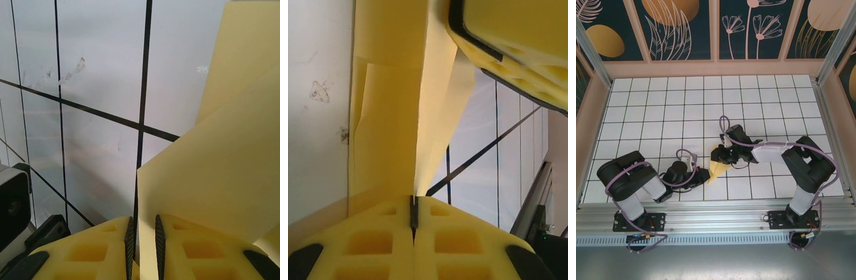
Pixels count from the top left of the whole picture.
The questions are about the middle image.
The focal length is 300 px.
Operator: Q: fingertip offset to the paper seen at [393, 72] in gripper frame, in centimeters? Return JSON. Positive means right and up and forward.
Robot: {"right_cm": -0.6, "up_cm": 4.3, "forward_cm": 1.0}
